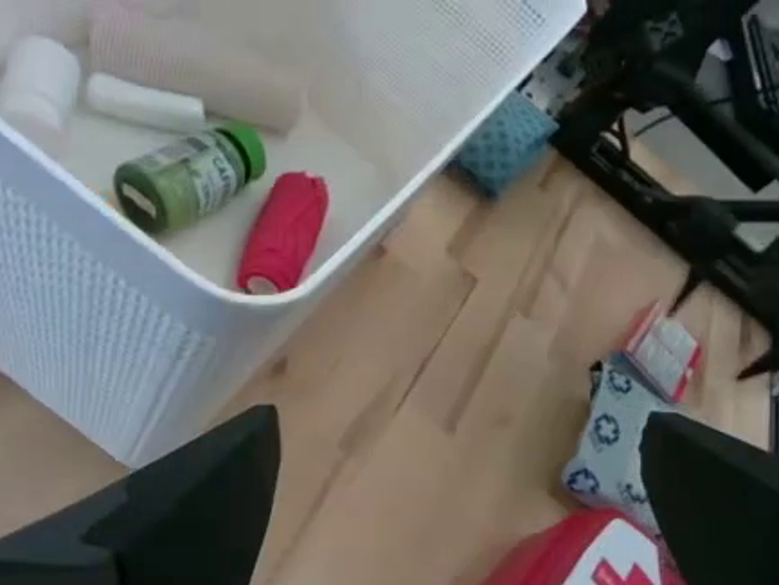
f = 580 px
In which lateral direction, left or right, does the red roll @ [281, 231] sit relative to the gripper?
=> Left.
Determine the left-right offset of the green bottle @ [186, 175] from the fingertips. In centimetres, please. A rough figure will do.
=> Left 16 centimetres.
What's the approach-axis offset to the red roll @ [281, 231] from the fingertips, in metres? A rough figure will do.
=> 0.31 metres.
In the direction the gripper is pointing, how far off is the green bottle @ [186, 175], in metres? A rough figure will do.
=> 0.30 metres.
